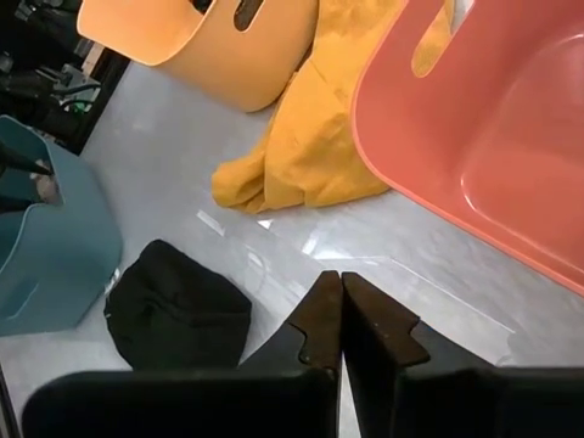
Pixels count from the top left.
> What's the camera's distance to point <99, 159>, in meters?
I'd estimate 0.607 meters.
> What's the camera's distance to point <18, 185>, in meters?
I'd estimate 0.597 meters.
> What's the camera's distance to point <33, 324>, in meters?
I'd estimate 0.453 meters.
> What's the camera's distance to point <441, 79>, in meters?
I'd estimate 0.223 meters.
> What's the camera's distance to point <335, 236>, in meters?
I'd estimate 0.318 meters.
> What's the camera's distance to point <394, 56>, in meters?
I'd estimate 0.197 meters.
